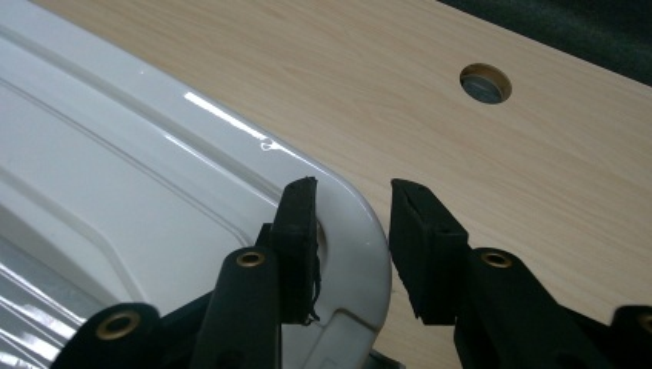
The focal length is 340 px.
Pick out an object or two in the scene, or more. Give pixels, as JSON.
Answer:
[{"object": "lid", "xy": [139, 168]}]

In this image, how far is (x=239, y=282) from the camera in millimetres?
62

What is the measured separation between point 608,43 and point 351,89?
4.990 feet

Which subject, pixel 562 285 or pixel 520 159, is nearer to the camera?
pixel 562 285

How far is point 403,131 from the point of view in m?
0.29

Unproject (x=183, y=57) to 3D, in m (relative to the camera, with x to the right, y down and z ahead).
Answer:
(-0.131, -0.117, 0.308)

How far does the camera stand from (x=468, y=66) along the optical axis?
12.85 inches

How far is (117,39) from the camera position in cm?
31.5

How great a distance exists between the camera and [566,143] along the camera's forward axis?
292 millimetres

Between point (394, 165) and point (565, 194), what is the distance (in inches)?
5.58

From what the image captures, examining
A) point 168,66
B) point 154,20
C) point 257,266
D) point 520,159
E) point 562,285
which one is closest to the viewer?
point 257,266

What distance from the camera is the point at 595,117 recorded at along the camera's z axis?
0.31 m

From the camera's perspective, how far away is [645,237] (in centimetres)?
25.9

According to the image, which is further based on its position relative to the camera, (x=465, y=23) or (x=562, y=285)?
(x=465, y=23)

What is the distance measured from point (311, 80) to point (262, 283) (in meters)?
0.27

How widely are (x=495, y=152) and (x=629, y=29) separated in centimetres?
160.2

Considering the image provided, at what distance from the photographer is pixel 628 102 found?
1.040 ft

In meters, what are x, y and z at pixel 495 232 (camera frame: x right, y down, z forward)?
(0.130, 0.037, 0.254)
